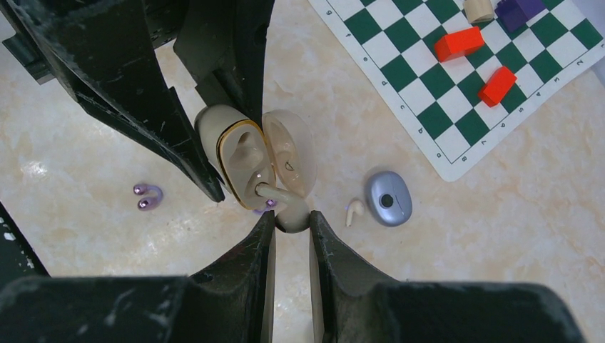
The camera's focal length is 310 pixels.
The z-distance from the camera to the surface at (x=578, y=290) is 39.4 cm.
In terms of distance to the camera, between the surface at (x=77, y=245) and the surface at (x=333, y=49) the larger belongs to the surface at (x=333, y=49).
Looking through the camera, the surface at (x=496, y=18) is about 41.6 cm away.
Looking at the surface at (x=480, y=144) and the surface at (x=13, y=211), what sits nearer the lens is the surface at (x=13, y=211).
The depth at the surface at (x=499, y=276) is 37.9 cm.
